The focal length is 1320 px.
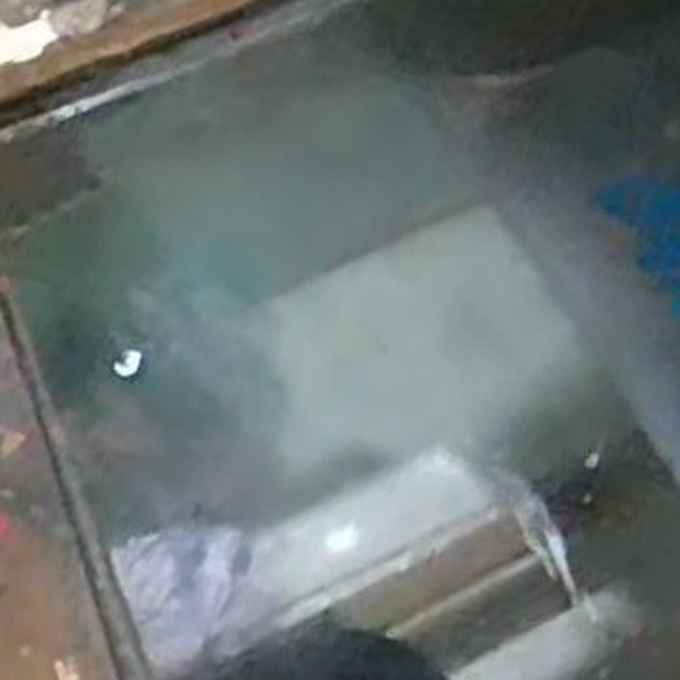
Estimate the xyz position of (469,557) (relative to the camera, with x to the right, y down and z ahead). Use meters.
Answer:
(0.110, 0.181, 1.137)

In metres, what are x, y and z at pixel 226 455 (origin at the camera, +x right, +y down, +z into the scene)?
(-0.102, 0.104, 1.263)

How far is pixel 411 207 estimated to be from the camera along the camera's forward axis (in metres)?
1.188

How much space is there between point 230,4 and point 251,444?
0.594 meters

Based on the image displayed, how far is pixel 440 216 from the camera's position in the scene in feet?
3.930

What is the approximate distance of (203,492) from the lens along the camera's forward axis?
4.130 feet

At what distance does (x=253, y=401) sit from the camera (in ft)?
4.138

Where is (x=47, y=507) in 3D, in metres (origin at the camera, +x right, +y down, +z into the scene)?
(-0.126, 0.071, 0.613)

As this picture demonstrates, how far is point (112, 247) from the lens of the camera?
1.196 metres

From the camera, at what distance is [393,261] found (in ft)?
4.040

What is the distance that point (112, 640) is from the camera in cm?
58.8

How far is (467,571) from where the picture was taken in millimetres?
1136

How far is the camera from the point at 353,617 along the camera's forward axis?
112.9cm
